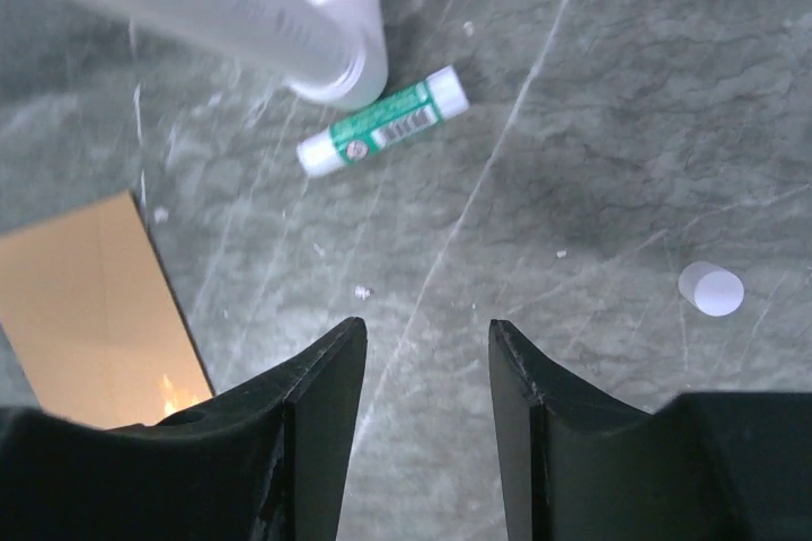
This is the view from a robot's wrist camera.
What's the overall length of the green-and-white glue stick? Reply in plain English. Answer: Measured end to end, the green-and-white glue stick is approximately 0.077 m.
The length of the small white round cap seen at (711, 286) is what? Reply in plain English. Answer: The maximum extent of the small white round cap seen at (711, 286) is roughly 0.027 m.
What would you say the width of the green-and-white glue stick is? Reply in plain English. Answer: The real width of the green-and-white glue stick is roughly 0.018 m.
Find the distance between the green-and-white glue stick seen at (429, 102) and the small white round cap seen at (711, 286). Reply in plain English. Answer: Going straight from the green-and-white glue stick seen at (429, 102) to the small white round cap seen at (711, 286) covers 0.139 m.
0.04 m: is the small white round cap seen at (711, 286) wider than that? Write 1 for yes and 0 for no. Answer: 0
